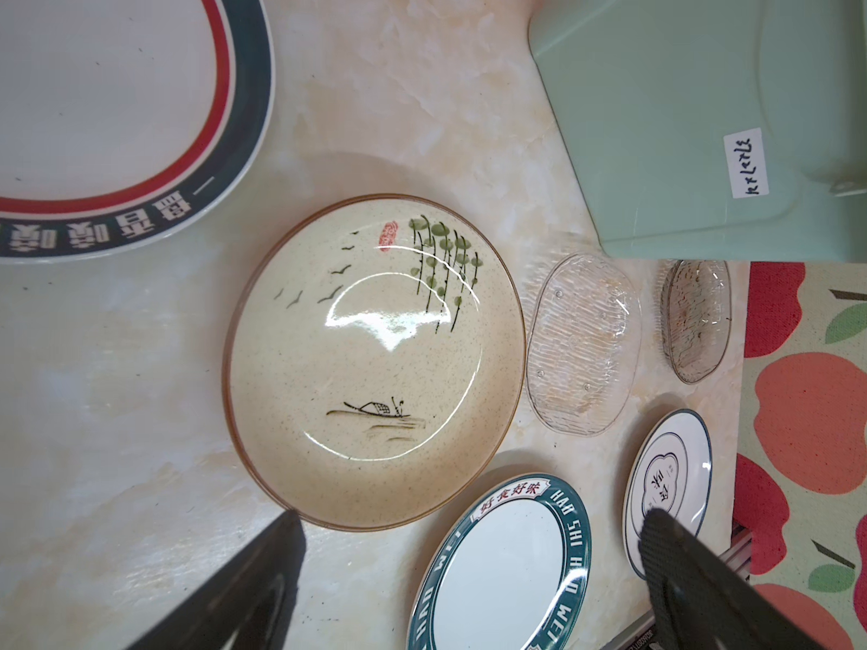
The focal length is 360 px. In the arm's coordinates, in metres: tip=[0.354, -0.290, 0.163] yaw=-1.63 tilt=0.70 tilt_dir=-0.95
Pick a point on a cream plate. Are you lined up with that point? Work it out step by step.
Cream plate: at (373, 361)
Spot straight below the gripper: (335, 400)
Gap right in the image: about 0.023 m
Gap up in the image: about 0.020 m
Image right, in the arm's axes = (cos(yaw), sin(yaw)) = (cos(-1.63), sin(-1.63)) = (-0.059, -0.998)
Image up, in the arm's axes = (-sin(yaw), cos(yaw)) = (0.998, -0.059)
Move = gap right * image right + gap up * image up = 0.023 * (-0.059, -0.998) + 0.020 * (0.998, -0.059) = (0.019, -0.024) m
Goal = tip + move = (0.354, -0.290) + (0.019, -0.024) = (0.373, -0.314) m
Distance to move = sqrt(0.019^2 + (-0.024)^2) = 0.031 m
Lined up (within 0.02 m)? 0.031 >= 0.02, so no
